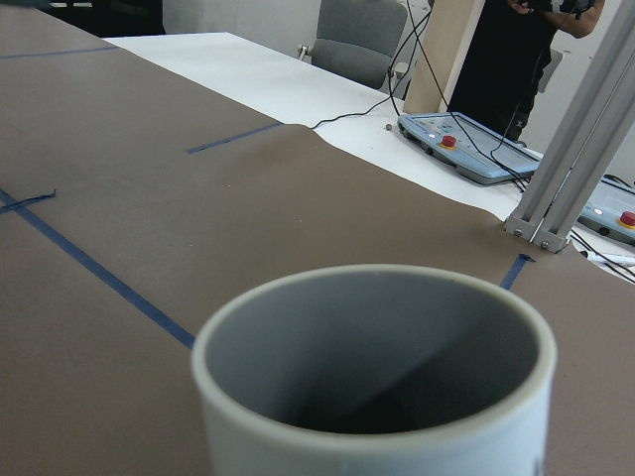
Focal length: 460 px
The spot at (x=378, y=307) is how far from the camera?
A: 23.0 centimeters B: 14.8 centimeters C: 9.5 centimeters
B

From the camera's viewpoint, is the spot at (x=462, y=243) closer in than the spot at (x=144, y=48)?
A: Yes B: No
A

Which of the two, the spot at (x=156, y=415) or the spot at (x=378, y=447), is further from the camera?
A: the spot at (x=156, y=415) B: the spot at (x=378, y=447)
A

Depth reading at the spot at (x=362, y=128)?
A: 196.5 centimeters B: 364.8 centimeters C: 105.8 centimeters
C

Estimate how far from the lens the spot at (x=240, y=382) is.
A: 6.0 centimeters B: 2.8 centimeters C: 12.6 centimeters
C

